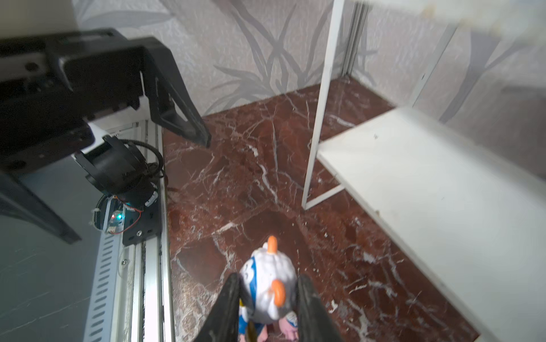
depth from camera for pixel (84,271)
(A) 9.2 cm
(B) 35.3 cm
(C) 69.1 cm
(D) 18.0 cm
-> (B)
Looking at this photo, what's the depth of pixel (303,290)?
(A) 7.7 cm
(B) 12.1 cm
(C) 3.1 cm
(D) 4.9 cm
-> (A)
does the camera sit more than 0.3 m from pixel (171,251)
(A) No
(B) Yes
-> (B)
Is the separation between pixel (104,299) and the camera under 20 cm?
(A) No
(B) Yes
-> (A)
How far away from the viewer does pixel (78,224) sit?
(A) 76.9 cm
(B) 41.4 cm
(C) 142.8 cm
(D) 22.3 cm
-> (B)
